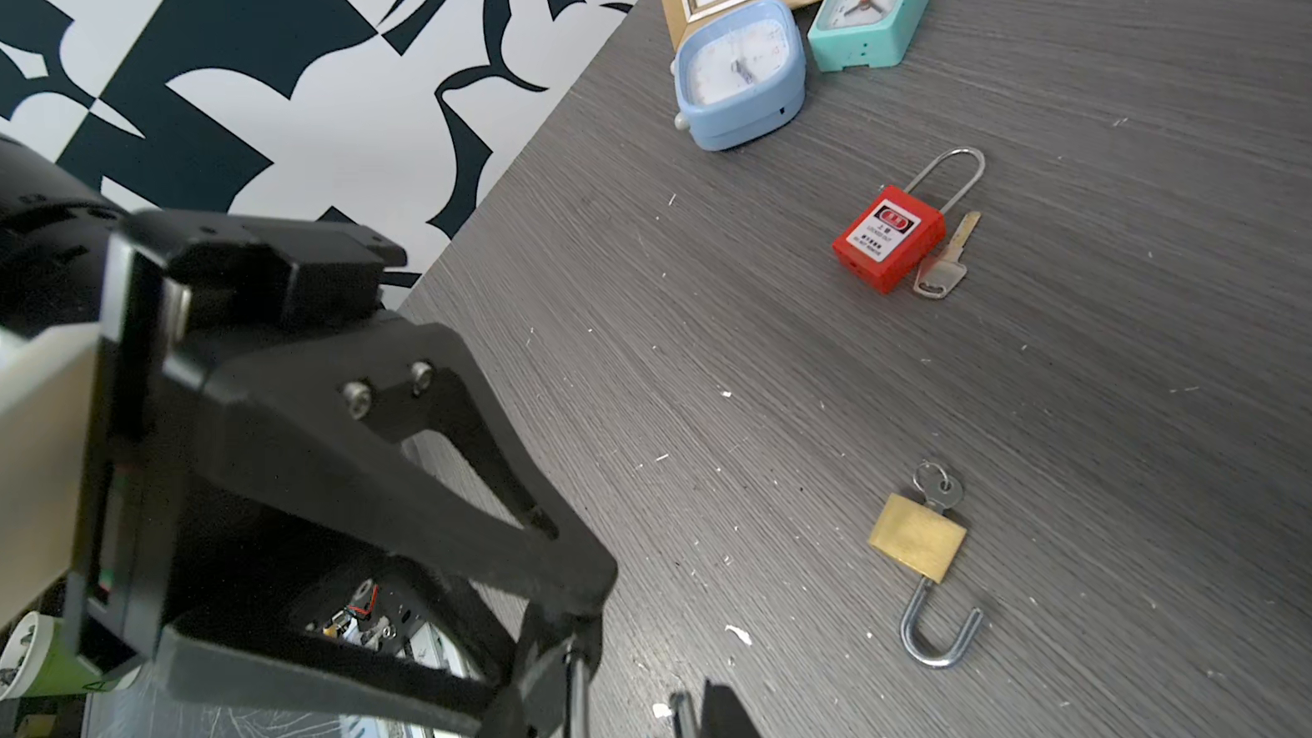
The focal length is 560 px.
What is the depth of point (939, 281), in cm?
30.9
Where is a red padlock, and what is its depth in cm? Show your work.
Position in the image: (899, 227)
Edge pixels: (888, 185), (943, 237)
Apparent size = √((943 - 888)² + (237 - 185)²) = 76 px
Physical size ≈ 4.2 cm
Distance = focal length × physical size / apparent size = 560 × 4.2 / 76 = 30.9 cm
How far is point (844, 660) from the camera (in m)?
0.271
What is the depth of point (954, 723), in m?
0.239
